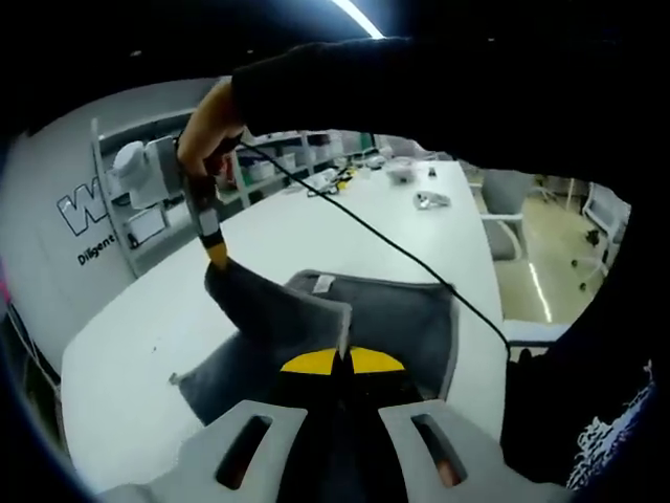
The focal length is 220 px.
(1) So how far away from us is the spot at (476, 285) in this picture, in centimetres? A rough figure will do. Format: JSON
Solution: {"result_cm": 34}
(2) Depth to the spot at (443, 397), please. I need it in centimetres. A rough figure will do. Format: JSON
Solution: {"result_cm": 19}
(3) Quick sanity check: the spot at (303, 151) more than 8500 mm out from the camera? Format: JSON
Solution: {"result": false}
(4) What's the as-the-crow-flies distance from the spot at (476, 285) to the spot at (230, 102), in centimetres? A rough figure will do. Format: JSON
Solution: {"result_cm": 44}
